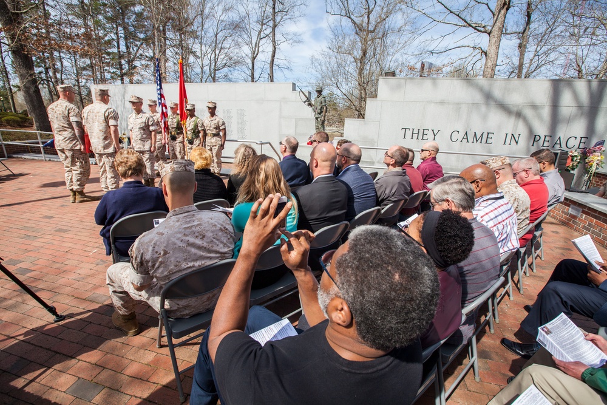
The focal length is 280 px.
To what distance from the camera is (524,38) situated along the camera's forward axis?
15.8 meters

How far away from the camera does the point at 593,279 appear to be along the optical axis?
2.31 m

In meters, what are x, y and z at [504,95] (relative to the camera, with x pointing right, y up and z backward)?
(5.91, 3.14, -8.27)

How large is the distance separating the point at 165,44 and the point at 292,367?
2529cm

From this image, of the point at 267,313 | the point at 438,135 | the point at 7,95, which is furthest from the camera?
the point at 7,95

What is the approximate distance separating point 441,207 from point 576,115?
9.20m

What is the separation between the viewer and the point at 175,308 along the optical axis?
186cm

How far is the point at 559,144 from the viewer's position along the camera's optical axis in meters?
8.21

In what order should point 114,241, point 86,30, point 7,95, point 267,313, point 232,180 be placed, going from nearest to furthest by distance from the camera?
point 267,313 → point 114,241 → point 232,180 → point 86,30 → point 7,95

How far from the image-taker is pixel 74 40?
46.0ft

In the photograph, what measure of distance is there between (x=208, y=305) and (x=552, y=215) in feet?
25.0

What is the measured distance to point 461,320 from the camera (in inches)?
59.1

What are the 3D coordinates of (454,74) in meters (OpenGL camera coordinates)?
(9.35, 7.94, -17.44)

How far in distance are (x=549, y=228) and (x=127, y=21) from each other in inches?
1157

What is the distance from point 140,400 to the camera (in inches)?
72.2

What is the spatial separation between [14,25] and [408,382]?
17.1 metres

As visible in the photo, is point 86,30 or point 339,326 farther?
point 86,30

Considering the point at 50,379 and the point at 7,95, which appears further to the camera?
the point at 7,95

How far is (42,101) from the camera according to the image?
12.8m

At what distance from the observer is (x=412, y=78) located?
854 centimetres

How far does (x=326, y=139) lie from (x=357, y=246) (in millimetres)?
5083

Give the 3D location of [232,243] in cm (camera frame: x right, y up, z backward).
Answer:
(-50, -29, -198)

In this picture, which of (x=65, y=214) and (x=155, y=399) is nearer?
(x=155, y=399)
